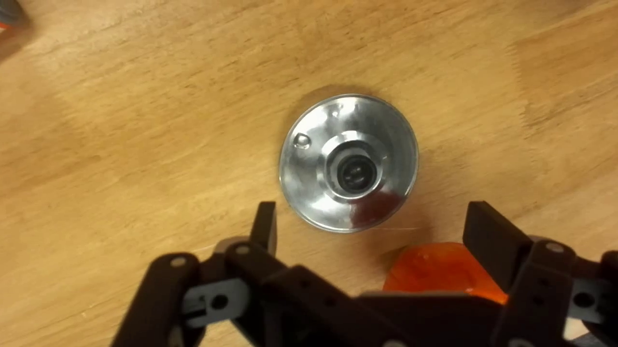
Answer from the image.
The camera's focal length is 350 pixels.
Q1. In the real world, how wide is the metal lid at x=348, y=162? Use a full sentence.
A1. To grasp the metal lid at x=348, y=162, the gripper must open about 0.09 m.

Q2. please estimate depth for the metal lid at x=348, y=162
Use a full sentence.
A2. From the lens, the metal lid at x=348, y=162 is about 0.22 m away.

